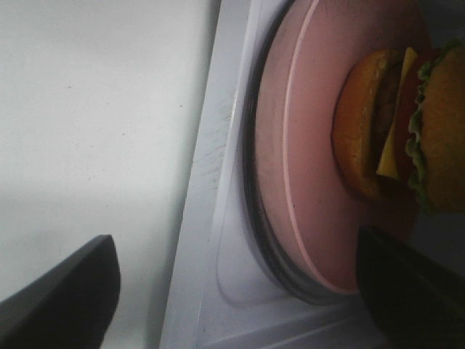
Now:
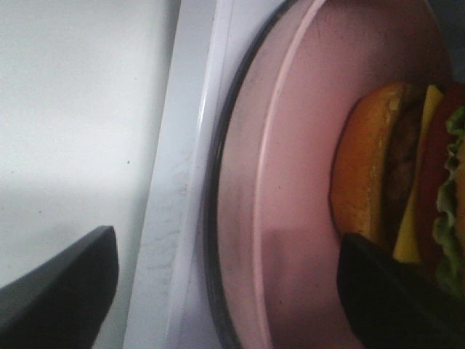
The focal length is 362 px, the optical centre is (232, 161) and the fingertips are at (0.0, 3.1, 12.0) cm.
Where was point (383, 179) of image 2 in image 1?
[372, 117]
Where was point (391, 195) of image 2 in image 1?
[377, 128]
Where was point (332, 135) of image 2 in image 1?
[335, 89]
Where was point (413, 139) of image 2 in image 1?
[395, 87]
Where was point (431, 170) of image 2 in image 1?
[406, 105]
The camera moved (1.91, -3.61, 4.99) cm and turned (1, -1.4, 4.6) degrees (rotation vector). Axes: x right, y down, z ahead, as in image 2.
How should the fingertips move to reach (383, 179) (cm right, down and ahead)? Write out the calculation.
In image 1: (372, 117)
Lens distortion: small
Without the rotation = (372, 117) rotated by (-1, 1.4, -4.6) degrees = (378, 111)
Parallax in y = 111 - 179 = -68 px
Pixels from centre = 111 - 161 = -50 px
Depth = (focal length * move down - pixels from centre * move ahead) / parallax = (362 * (-3.61) - (-50) * 4.99) / (-68) = (-1306.82 - (-249.5)) / (-68) = -1057.32 / (-68) = 15.5 cm
Right of the camera = (x - centre x) * depth / focal length = (383 - 232) * 15.5 / 362 = 6.5 cm
Down from the camera = (y - centre y) * depth / focal length = (179 - 161) * 15.5 / 362 = 0.8 cm
From the fingertips = (right, down, depth) - fingertips = (6.5, 0.8, 15.5) - (0.0, 3.1, 12.0) = (6.5, -2.3, 3.5) cm
Would the fingertips close on that exact spot? no
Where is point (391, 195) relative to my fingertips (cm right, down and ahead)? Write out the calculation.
In image 1: (377, 128)
Lens distortion: small
Without the rotation = (377, 128) rotated by (-1, 1.4, -4.6) degrees = (384, 122)
Parallax in y = 122 - 195 = -73 px
Pixels from centre = 122 - 161 = -39 px
Depth = (focal length * move down - pixels from centre * move ahead) / parallax = (362 * (-3.61) - (-39) * 4.99) / (-73) = (-1306.82 - (-194.61)) / (-73) = -1112.21 / (-73) = 15.2 cm
Right of the camera = (x - centre x) * depth / focal length = (391 - 232) * 15.2 / 362 = 6.7 cm
Down from the camera = (y - centre y) * depth / focal length = (195 - 161) * 15.2 / 362 = 1.4 cm
From the fingertips = (right, down, depth) - fingertips = (6.7, 1.4, 15.2) - (0.0, 3.1, 12.0) = (6.7, -1.7, 3.2) cm
Would the fingertips close on that exact spot? no
